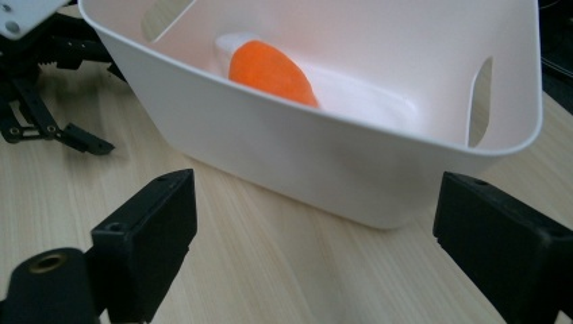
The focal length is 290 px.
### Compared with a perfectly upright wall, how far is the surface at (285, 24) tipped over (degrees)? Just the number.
13

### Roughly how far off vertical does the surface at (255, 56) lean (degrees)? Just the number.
79

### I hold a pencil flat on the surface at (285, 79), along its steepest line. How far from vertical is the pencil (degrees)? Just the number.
77

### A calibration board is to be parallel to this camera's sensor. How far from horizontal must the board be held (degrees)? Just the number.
29

